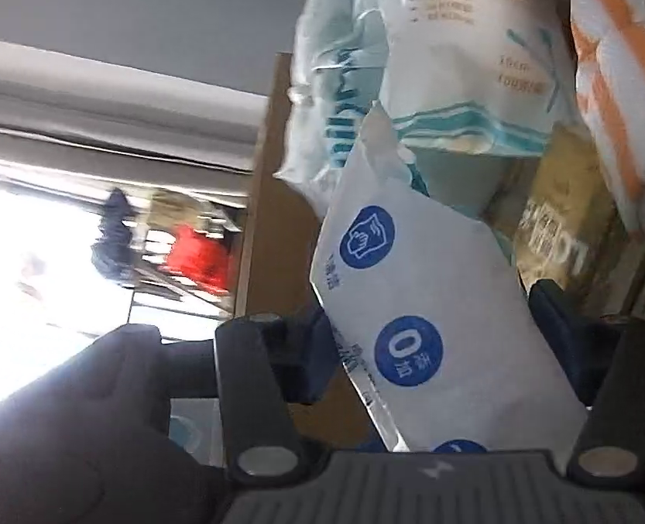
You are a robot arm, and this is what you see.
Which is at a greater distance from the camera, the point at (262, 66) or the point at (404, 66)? the point at (262, 66)
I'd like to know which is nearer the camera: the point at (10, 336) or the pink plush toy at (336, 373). no pink plush toy visible
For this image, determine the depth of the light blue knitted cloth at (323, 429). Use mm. not visible
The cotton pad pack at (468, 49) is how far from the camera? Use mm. 230 mm
